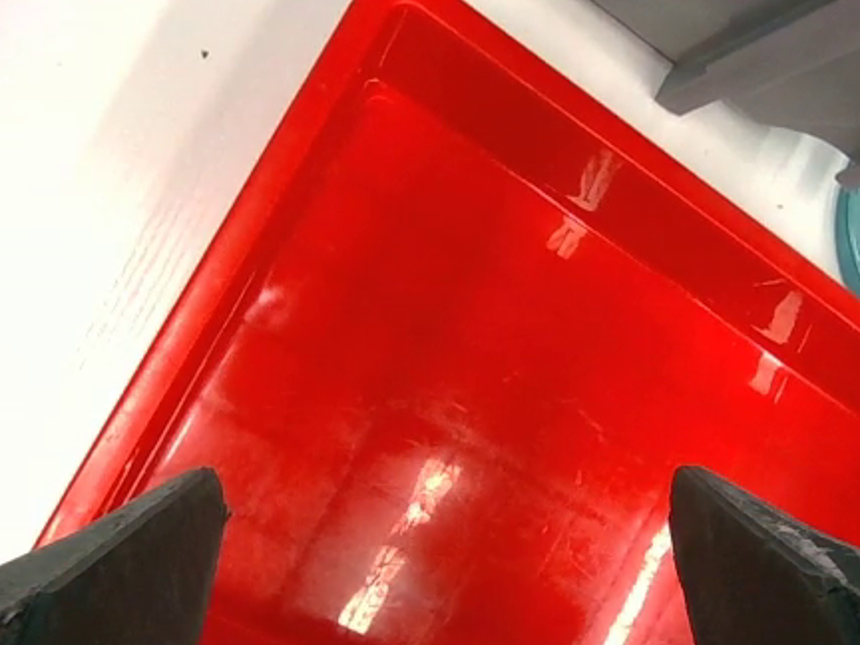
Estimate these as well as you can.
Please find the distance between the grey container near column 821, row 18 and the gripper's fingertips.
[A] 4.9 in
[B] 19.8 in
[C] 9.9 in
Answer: C
